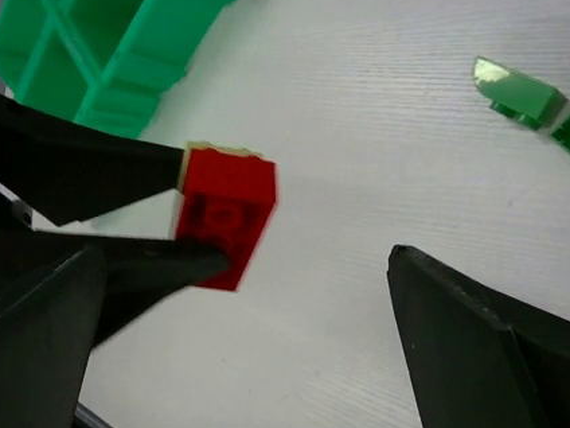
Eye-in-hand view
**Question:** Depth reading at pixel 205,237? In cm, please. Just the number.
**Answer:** 19.7

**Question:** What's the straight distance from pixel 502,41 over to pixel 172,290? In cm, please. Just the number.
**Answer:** 25.6

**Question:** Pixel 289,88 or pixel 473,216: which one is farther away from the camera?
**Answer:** pixel 289,88

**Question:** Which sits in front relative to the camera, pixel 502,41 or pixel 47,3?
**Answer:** pixel 502,41

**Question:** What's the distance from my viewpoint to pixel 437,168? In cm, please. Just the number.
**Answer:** 35.4

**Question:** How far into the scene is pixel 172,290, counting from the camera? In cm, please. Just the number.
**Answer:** 20.9

